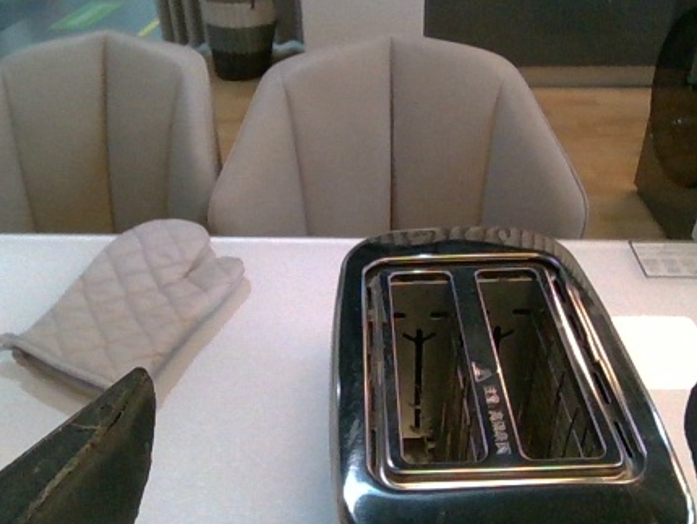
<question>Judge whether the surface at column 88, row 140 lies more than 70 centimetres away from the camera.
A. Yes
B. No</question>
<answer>A</answer>
